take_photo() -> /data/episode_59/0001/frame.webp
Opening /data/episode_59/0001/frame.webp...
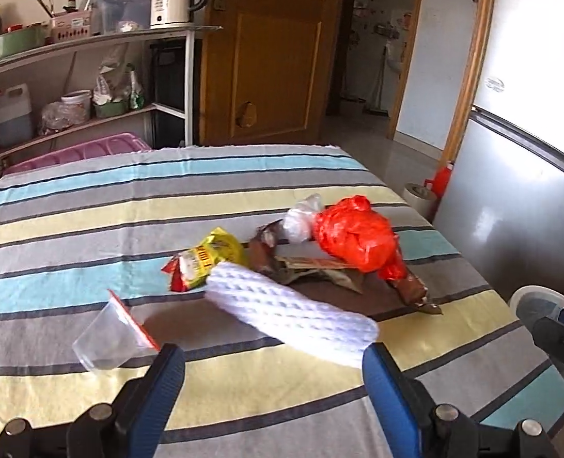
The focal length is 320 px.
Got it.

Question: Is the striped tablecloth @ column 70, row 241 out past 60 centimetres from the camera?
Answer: no

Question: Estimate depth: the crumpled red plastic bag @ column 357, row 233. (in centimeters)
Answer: roughly 21.0 centimetres

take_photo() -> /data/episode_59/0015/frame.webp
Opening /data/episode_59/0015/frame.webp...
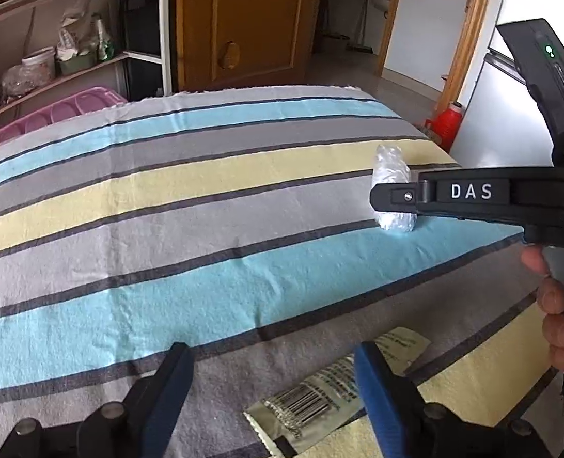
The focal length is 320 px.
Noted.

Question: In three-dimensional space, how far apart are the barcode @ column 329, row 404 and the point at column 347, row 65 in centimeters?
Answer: roughly 284.2 centimetres

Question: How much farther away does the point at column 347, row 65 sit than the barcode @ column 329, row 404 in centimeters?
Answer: roughly 235.1 centimetres

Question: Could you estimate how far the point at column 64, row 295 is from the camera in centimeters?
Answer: roughly 14.2 centimetres

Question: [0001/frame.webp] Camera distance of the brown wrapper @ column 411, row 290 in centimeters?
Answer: roughly 23.2 centimetres

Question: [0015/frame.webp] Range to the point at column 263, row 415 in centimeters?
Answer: roughly 11.2 centimetres

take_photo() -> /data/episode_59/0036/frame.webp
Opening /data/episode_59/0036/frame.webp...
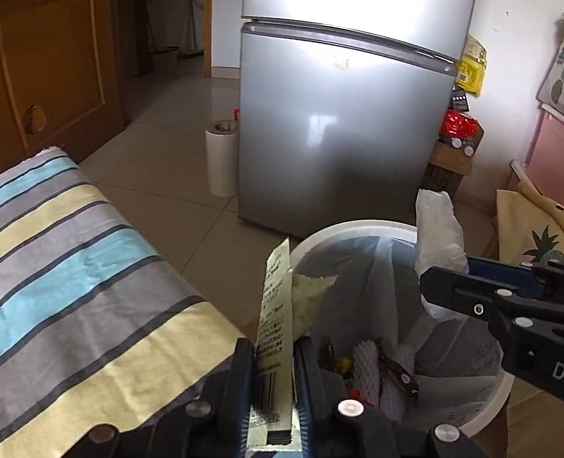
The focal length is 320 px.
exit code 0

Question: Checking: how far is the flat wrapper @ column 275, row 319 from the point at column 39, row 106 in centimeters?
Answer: roughly 139.1 centimetres

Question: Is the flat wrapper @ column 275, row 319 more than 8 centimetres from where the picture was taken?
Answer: yes

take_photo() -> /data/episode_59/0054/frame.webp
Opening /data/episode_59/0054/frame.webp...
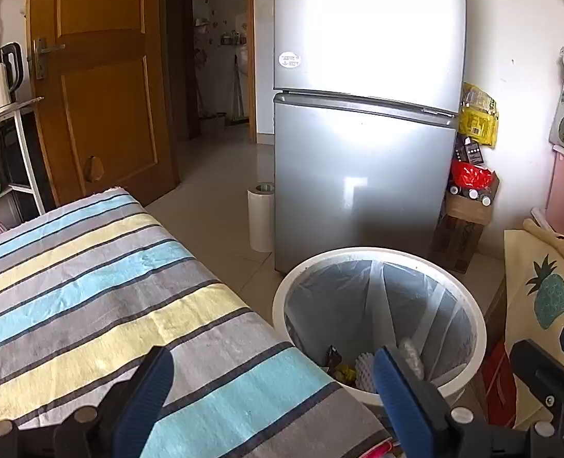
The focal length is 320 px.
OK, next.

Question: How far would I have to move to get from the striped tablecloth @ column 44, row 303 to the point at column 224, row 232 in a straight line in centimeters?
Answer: roughly 113.5 centimetres

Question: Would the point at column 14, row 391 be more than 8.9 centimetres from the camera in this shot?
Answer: yes

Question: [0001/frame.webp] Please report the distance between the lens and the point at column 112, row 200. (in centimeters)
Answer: roughly 31.9 centimetres

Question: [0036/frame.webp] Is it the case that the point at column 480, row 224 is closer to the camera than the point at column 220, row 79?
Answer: yes

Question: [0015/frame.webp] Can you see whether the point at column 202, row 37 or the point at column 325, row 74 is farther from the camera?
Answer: the point at column 325, row 74

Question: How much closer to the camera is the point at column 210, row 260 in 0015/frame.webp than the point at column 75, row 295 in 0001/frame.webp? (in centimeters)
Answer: 3.0 centimetres

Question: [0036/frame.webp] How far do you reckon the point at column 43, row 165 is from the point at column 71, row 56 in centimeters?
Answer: roughly 113.4 centimetres

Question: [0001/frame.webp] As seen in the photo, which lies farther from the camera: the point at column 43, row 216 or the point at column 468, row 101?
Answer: the point at column 468, row 101

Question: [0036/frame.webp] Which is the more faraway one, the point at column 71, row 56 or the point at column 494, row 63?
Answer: the point at column 71, row 56

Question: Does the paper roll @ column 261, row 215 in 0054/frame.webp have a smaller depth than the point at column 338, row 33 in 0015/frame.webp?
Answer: yes

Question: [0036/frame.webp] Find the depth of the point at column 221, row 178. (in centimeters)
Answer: roughly 107.5 centimetres

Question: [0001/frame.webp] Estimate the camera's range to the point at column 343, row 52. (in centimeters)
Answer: roughly 275.6 centimetres

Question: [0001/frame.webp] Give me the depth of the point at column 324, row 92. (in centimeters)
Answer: roughly 165.0 centimetres

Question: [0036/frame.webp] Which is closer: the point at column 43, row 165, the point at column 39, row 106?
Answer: the point at column 43, row 165

